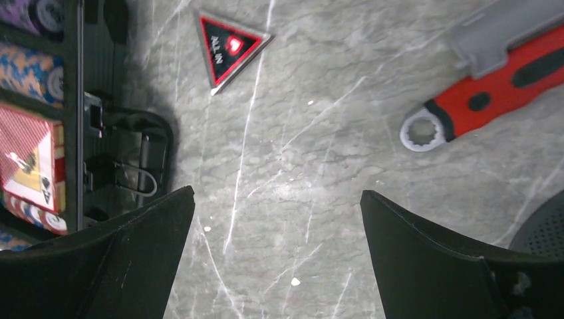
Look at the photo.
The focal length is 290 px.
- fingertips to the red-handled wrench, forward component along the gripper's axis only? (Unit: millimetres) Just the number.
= 72
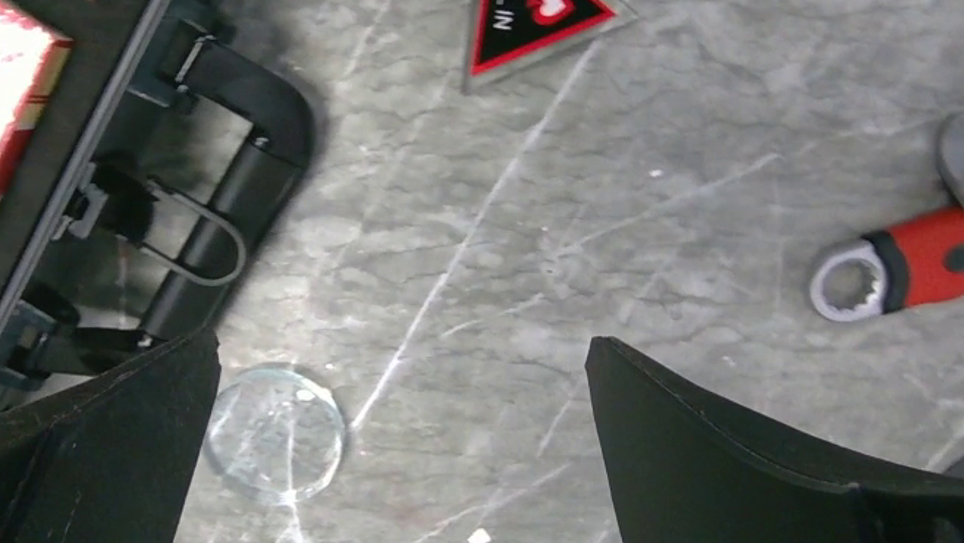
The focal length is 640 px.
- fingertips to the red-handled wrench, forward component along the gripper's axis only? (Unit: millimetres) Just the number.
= 77
